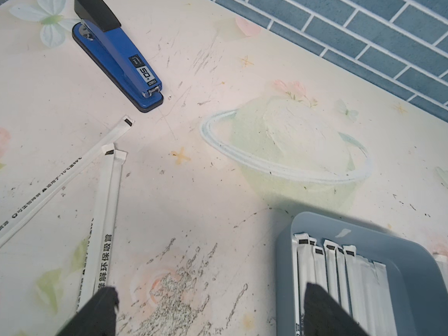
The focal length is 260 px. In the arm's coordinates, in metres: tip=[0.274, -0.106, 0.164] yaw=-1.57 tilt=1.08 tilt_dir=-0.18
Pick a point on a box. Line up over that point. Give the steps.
Box: at (283, 255)
Spot straight below the gripper: (147, 307)
Error right in the picture ~ 0.127 m
Error up in the picture ~ 0.043 m
Picture right, in the arm's axes = (cos(yaw), sin(yaw)) = (cos(-1.57), sin(-1.57)) = (0.001, -1.000)
Picture up, in the arm's axes = (-sin(yaw), cos(yaw)) = (1.000, 0.001)
Move = error right * picture right + error up * picture up = 0.127 * (0.001, -1.000) + 0.043 * (1.000, 0.001) = (0.043, -0.127) m
Target = tip + move = (0.274, -0.106) + (0.043, -0.127) = (0.317, -0.233) m
Length of the move = sqrt(0.043**2 + (-0.127)**2) = 0.134 m
Lined up before the move (within 0.02 m)? 0.134 >= 0.02, so no
